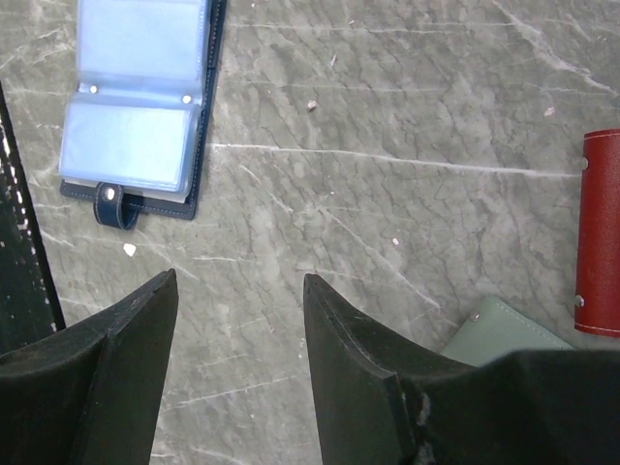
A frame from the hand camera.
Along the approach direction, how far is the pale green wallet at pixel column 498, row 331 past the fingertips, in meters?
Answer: 0.024 m
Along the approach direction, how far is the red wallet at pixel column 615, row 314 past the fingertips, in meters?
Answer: 0.021 m
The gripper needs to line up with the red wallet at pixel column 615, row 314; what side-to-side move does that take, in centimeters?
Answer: 18.8 cm to the right
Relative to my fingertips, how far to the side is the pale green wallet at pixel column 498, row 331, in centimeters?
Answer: 14.0 cm to the right
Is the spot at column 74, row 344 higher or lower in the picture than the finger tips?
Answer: lower
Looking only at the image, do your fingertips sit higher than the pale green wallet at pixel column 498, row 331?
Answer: yes
